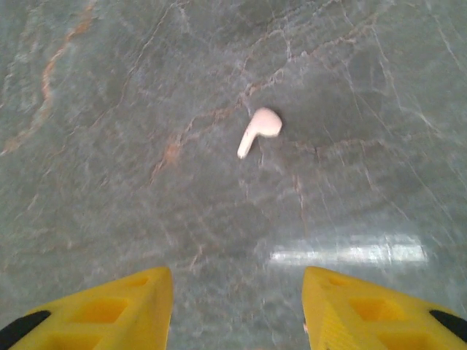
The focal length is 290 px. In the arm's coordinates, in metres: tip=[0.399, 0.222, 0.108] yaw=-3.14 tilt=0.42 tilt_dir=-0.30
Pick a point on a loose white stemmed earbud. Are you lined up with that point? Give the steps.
Loose white stemmed earbud: at (259, 130)
Where the gripper would land: (294, 189)
Gap right in the image ≈ -0.019 m
Gap up in the image ≈ 0.035 m
Image right, in the arm's axes = (cos(yaw), sin(yaw)) = (cos(-3.14), sin(-3.14)) = (-1.000, -0.002)
Image up, in the arm's axes = (-sin(yaw), cos(yaw)) = (0.002, -1.000)
Move = gap right · image right + gap up · image up = -0.019 · (-1.000, -0.002) + 0.035 · (0.002, -1.000) = (0.019, -0.035) m
New position = tip + move = (0.399, 0.222) + (0.019, -0.035) = (0.418, 0.187) m
Distance to move = √(0.019² + (-0.035)²) = 0.040 m
Lined up (within 0.02 m)? 0.040 ≥ 0.02, so no
